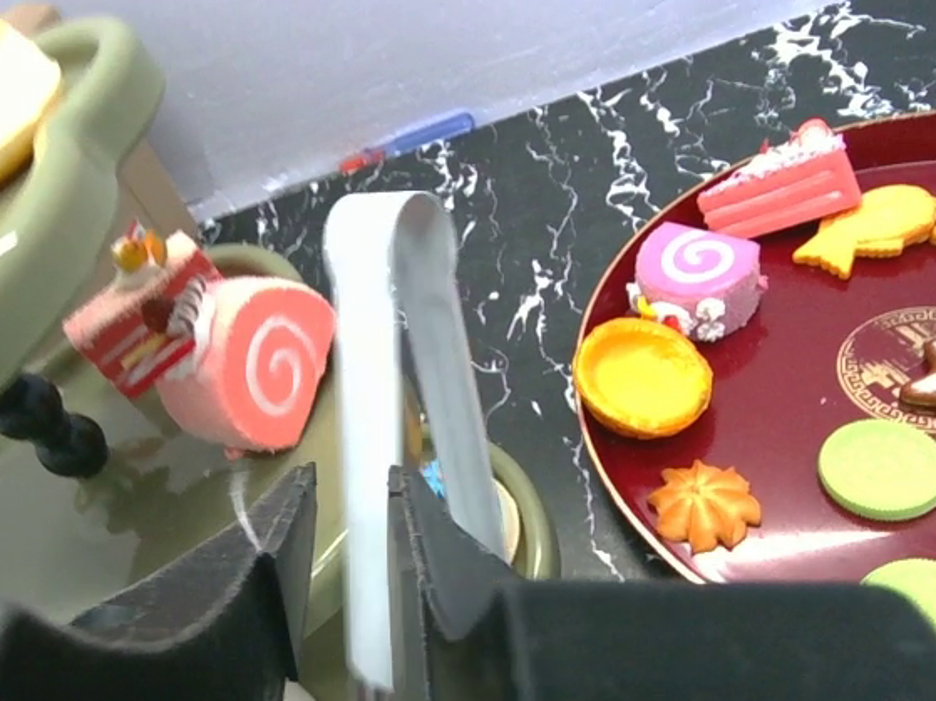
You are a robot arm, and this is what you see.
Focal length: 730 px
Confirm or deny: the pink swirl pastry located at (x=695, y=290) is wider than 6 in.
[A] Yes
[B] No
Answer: B
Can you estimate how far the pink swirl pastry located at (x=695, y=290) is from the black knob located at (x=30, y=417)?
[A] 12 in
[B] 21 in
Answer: A
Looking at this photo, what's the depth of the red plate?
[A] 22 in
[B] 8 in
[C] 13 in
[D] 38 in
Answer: C
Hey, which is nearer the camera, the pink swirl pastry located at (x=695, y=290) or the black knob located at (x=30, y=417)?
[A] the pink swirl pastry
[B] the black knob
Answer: B
